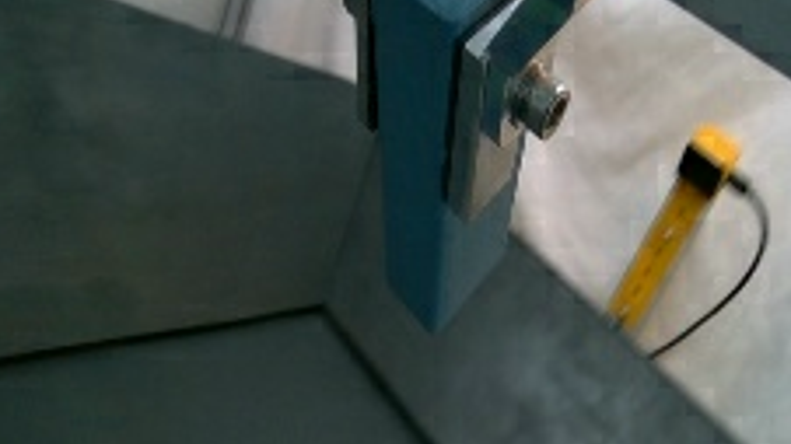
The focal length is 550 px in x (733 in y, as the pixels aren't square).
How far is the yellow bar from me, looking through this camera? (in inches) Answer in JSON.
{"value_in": 21.0}
